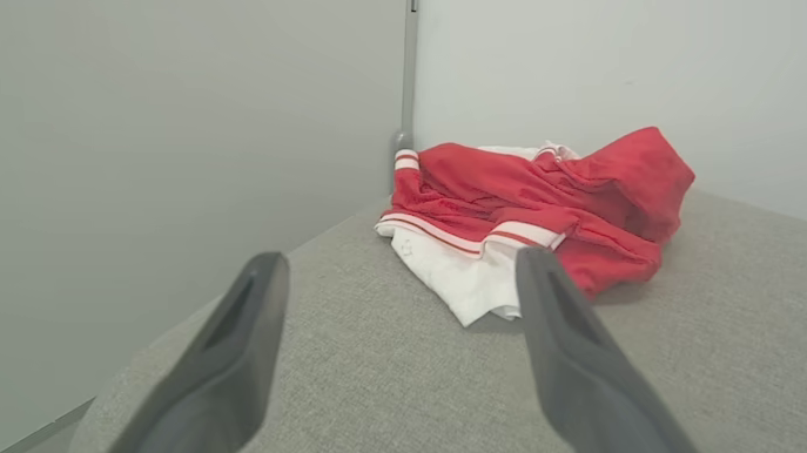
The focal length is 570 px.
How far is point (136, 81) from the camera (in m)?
0.540
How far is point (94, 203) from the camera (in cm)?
53.9
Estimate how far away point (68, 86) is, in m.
0.488
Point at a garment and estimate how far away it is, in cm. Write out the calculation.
Position in the image: (491, 201)
Endpoints: (392, 240), (678, 216)
Span in pixels = √((678 − 392)² + (240 − 216)²) = 287 px
Physical span ≈ 18.6 cm
Depth = focal length × physical span / span in pixels = 570 × 18.6 / 287 = 36.9 cm
